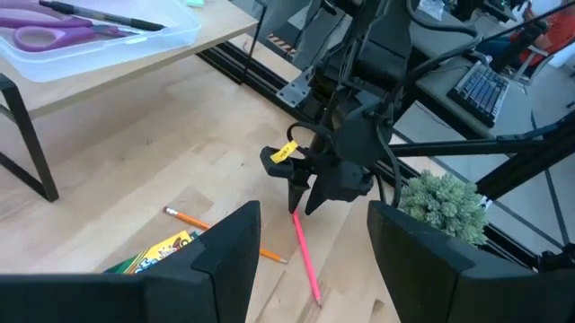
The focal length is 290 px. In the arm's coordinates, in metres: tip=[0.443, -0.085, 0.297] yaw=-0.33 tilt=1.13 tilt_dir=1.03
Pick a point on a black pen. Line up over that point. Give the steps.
Black pen: pixel (101, 14)
Where the gripper would land: below the picture
Error right in the picture: about -0.200 m
Error up in the picture: about 0.302 m
Picture right, in the arm's axes = (cos(yaw), sin(yaw)) = (cos(-0.33), sin(-0.33)) = (0.946, -0.324)
Picture up, in the arm's axes = (-sin(yaw), cos(yaw)) = (0.324, 0.946)
Move = error right * picture right + error up * picture up = -0.200 * (0.946, -0.324) + 0.302 * (0.324, 0.946) = (-0.091, 0.350) m
Goal = tip + move = (0.443, -0.085) + (-0.091, 0.350) = (0.352, 0.265) m
Distance to move = sqrt((-0.091)^2 + 0.350^2) = 0.362 m
Lined up before the move (within 0.02 m)? 0.362 >= 0.02, so no
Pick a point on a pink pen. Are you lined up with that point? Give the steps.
Pink pen: pixel (308, 264)
Where the gripper would land: below the picture
Error right in the picture: about 0.147 m
Error up in the picture: about 0.122 m
Picture right, in the arm's axes = (cos(yaw), sin(yaw)) = (cos(-0.33), sin(-0.33)) = (0.946, -0.324)
Picture up, in the arm's axes = (-sin(yaw), cos(yaw)) = (0.324, 0.946)
Move = error right * picture right + error up * picture up = 0.147 * (0.946, -0.324) + 0.122 * (0.324, 0.946) = (0.179, 0.068) m
Goal = tip + move = (0.443, -0.085) + (0.179, 0.068) = (0.622, -0.017) m
Distance to move = sqrt(0.179^2 + 0.068^2) = 0.191 m
Lined up (within 0.02 m)? 0.191 >= 0.02, so no
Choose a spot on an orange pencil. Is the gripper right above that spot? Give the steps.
Orange pencil: pixel (181, 215)
Where the gripper would land: below the picture
Error right in the picture: about -0.046 m
Error up in the picture: about 0.158 m
Picture right, in the arm's axes = (cos(yaw), sin(yaw)) = (cos(-0.33), sin(-0.33)) = (0.946, -0.324)
Picture up, in the arm's axes = (-sin(yaw), cos(yaw)) = (0.324, 0.946)
Move = error right * picture right + error up * picture up = -0.046 * (0.946, -0.324) + 0.158 * (0.324, 0.946) = (0.008, 0.164) m
Goal = tip + move = (0.443, -0.085) + (0.008, 0.164) = (0.451, 0.079) m
Distance to move = sqrt(0.008^2 + 0.164^2) = 0.164 m
Lined up (within 0.02 m)? 0.164 >= 0.02, so no
